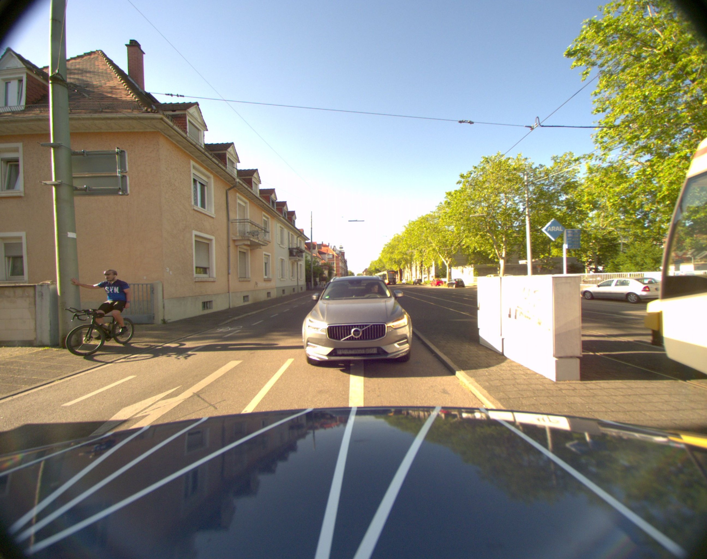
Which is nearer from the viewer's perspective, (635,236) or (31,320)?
(635,236)

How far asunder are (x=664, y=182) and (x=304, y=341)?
16.9ft

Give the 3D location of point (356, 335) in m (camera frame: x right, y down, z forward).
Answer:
(0.02, 0.79, 3.74)

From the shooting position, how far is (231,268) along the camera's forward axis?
14432 millimetres

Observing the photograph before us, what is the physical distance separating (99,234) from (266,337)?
305 inches

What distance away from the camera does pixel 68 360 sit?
5.18 meters

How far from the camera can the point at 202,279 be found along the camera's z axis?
39.6 feet

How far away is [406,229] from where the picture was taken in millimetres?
60935

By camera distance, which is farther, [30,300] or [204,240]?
[204,240]

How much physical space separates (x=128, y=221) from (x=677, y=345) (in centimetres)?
1399

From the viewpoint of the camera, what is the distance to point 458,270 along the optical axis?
50053 millimetres

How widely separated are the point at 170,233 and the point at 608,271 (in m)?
38.4

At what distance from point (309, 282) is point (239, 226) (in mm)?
24495

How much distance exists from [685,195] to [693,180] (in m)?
0.33

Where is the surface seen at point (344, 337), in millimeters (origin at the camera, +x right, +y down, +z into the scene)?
(-166, 870, 3927)

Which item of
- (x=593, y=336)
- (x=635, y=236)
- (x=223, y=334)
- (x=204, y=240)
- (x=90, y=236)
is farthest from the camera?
(x=204, y=240)

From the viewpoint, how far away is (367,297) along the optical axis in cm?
641

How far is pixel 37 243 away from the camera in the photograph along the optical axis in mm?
9228

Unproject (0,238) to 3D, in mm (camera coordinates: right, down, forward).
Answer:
(-13193, -1611, 9243)

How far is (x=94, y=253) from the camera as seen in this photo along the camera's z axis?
9.21m

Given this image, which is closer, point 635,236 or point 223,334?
point 635,236

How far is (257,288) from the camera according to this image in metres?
18.0

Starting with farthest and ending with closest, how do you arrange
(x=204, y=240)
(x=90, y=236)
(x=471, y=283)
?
(x=471, y=283) > (x=204, y=240) > (x=90, y=236)
